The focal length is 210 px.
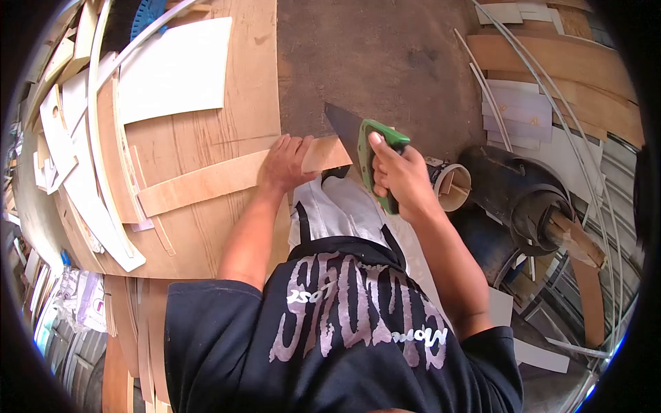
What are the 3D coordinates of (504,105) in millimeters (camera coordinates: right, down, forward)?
(1439, -768, 1143)

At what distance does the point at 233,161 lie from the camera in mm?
484

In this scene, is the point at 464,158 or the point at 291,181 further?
the point at 464,158

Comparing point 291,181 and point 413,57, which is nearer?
point 291,181

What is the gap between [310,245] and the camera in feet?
1.543

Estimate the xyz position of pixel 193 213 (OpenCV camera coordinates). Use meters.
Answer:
(-0.387, 0.041, 0.519)

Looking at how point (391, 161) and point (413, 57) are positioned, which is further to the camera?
point (413, 57)

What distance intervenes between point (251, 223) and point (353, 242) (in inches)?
9.44

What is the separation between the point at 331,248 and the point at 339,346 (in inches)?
11.24

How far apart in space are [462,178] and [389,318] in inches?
46.68

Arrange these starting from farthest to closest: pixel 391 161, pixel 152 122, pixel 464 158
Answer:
pixel 464 158 > pixel 152 122 > pixel 391 161

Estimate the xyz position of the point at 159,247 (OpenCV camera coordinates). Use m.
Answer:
(-0.560, 0.162, 0.524)

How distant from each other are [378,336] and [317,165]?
16.57 inches

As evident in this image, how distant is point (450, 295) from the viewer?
278mm

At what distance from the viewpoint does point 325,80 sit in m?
1.113

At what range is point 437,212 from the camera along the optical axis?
257 millimetres

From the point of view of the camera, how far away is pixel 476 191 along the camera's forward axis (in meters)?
1.367

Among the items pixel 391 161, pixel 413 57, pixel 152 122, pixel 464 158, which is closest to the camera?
pixel 391 161

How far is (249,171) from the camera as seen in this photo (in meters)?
0.499

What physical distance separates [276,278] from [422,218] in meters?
0.240

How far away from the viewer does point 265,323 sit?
0.220 m

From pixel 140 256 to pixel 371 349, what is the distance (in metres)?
0.742

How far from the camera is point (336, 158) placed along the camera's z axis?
21.63 inches
